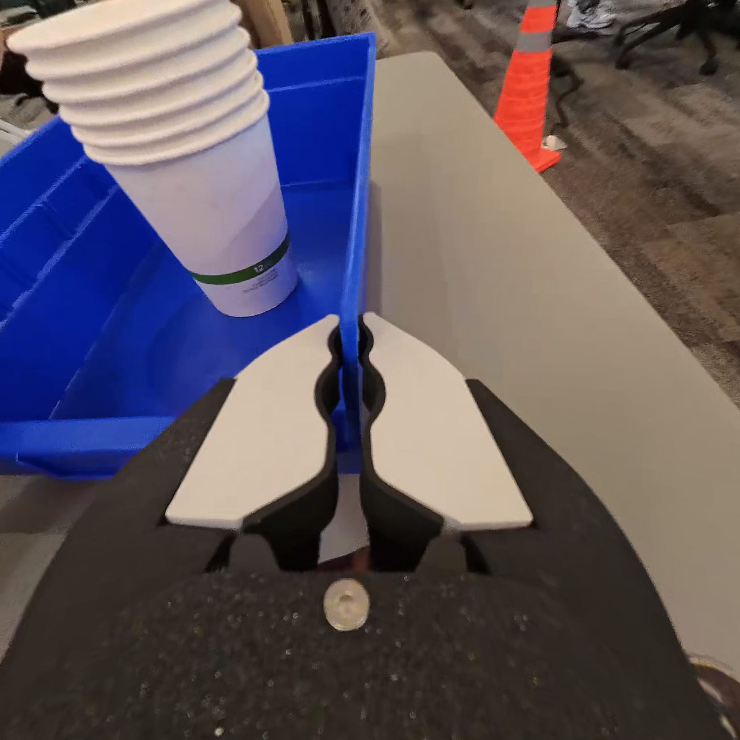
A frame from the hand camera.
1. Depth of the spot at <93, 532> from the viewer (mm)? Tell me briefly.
Around 61 millimetres.
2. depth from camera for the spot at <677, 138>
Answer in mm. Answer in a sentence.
Its depth is about 1595 millimetres.
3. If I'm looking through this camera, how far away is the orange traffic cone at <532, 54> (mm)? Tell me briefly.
Looks like 1260 millimetres.
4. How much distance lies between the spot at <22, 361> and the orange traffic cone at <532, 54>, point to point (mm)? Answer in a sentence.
The distance is about 1707 millimetres.
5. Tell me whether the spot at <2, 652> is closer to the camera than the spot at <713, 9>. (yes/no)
Yes
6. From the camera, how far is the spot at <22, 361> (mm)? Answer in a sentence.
That's 198 millimetres.
